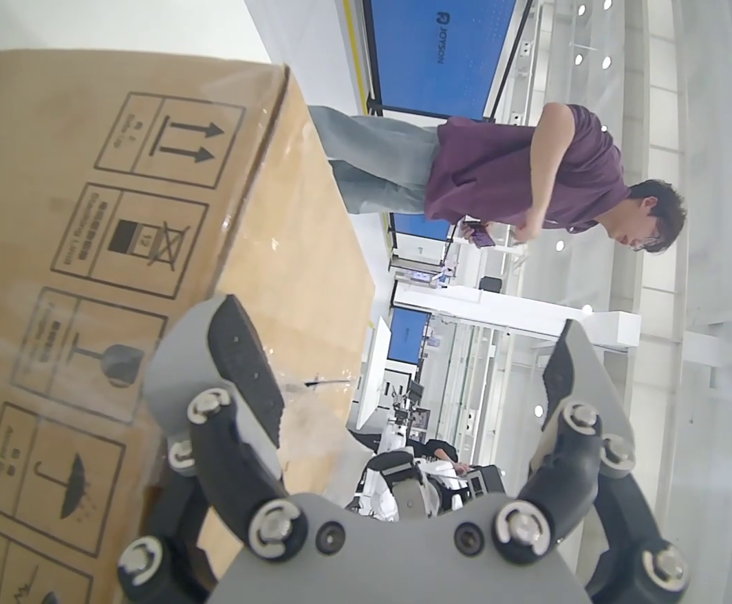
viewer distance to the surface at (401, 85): 2.70 m
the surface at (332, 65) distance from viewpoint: 2.07 m
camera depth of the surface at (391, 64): 2.52 m
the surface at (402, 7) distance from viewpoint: 2.08 m
